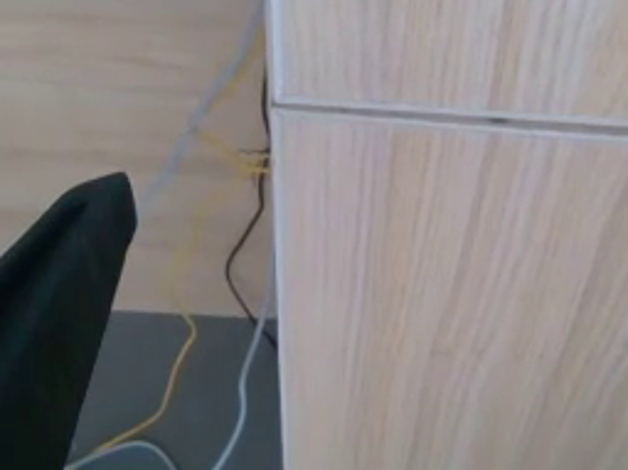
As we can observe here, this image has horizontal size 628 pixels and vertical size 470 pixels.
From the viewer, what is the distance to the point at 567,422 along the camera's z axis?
50.7cm

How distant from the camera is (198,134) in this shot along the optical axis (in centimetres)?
97.5

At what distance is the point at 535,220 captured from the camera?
0.38 metres

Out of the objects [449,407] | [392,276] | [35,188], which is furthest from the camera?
[35,188]

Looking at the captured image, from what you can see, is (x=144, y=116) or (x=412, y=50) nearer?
(x=412, y=50)

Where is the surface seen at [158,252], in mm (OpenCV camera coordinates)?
(-211, 29, 1134)

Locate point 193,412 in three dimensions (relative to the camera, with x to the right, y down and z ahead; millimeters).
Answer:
(-164, 244, 1126)

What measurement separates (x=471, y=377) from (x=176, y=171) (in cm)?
62.2

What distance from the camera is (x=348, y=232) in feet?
1.31

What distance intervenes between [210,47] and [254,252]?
0.32 meters

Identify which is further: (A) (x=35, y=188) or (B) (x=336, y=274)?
(A) (x=35, y=188)

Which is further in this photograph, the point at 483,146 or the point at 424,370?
the point at 424,370

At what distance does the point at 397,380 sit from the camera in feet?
1.59

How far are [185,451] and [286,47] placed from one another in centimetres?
85.7

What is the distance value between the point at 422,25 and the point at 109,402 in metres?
0.94

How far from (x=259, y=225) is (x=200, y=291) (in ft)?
0.54

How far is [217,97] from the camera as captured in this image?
0.94 metres

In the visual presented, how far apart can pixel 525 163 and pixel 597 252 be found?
0.07 meters

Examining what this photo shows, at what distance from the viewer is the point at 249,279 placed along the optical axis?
115.0 centimetres

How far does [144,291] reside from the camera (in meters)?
1.20

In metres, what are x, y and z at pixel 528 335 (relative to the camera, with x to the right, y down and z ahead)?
(0.116, 0.058, 0.447)

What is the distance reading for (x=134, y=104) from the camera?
0.96 meters

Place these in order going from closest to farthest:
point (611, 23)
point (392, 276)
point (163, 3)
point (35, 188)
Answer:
point (611, 23) → point (392, 276) → point (163, 3) → point (35, 188)
